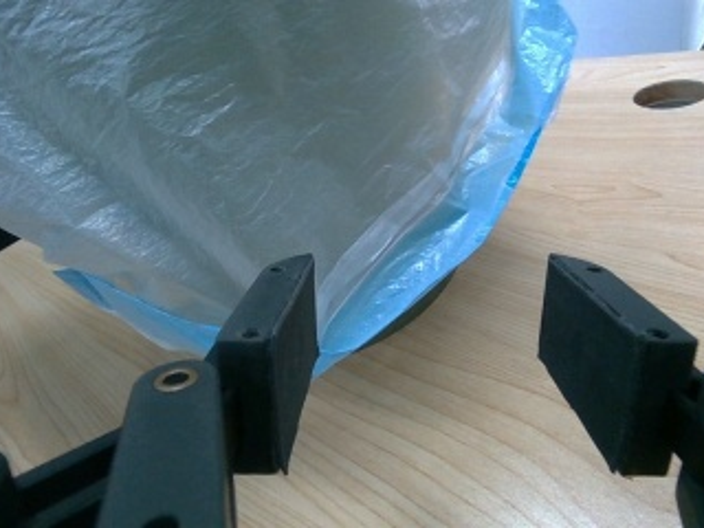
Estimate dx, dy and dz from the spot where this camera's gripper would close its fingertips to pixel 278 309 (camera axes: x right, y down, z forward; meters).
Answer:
(-0.029, 0.001, -0.032)

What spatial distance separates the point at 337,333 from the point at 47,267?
389 mm

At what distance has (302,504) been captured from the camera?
184 mm

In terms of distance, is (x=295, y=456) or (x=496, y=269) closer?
(x=295, y=456)

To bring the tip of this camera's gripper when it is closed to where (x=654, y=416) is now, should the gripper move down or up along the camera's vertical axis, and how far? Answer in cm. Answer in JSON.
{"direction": "down", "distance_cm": 1.7}

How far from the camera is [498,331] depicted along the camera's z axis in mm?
217

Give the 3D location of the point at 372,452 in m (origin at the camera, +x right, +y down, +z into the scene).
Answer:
(0.009, 0.075, 0.192)

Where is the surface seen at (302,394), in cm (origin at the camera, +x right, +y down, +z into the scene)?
(-0.9, 2.4, 9.0)

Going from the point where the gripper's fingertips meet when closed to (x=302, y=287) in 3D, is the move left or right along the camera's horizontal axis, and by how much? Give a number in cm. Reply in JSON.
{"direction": "left", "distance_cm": 2.7}

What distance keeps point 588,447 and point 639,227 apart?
0.13m

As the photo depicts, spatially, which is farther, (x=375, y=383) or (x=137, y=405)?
(x=375, y=383)

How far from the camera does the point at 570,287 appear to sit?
0.09 metres

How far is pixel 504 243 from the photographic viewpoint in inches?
10.42

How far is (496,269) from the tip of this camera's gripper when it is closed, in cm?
15.1

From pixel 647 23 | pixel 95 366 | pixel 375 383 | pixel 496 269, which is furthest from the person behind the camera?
pixel 647 23

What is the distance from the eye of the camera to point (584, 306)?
0.274 ft

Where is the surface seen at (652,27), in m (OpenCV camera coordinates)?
(0.964, -0.760, 1.453)

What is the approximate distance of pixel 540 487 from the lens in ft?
0.52

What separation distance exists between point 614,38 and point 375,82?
176.7 cm

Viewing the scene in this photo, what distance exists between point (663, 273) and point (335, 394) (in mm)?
160

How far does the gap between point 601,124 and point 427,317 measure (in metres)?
0.21

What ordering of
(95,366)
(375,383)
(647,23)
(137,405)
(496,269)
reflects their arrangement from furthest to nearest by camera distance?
(647,23)
(95,366)
(496,269)
(375,383)
(137,405)

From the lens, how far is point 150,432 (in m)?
0.06

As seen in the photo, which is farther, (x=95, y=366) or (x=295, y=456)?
(x=95, y=366)

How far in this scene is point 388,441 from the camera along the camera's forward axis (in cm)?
19.2

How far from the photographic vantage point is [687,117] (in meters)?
0.30

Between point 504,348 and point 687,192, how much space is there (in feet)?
0.46
